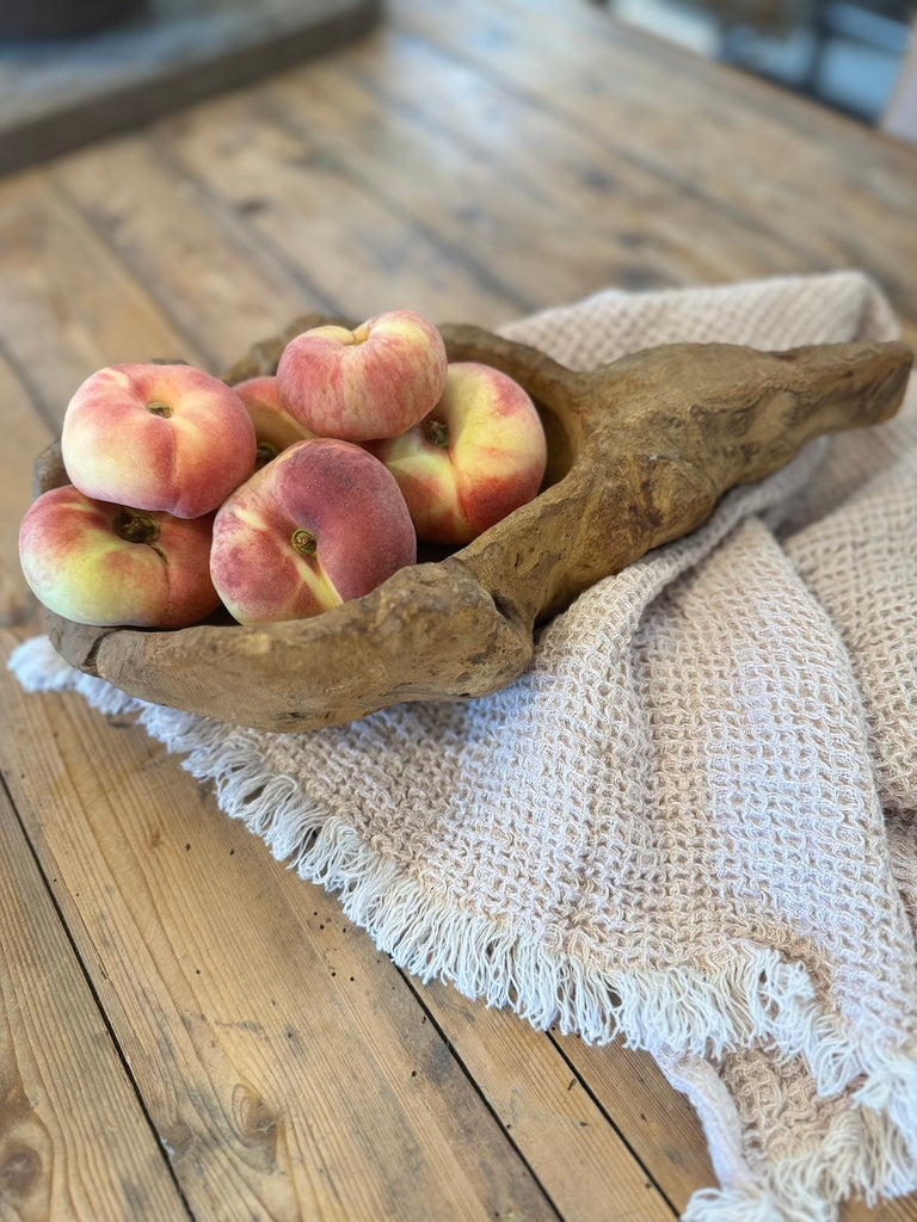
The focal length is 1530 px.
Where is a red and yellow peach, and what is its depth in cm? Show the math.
Location: (308, 532)
Edge pixels: (215, 587), (397, 485)
Size in pixels = sqrt((397 - 215)^2 + (587 - 485)^2) = 209 px
Physical size ≈ 6.7 cm
Depth = focal length * physical size / size in pixels = 1530 * 6.7 / 209 = 49.0 cm
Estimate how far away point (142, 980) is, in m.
0.508
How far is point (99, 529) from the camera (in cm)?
50.5
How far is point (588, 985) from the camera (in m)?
0.490
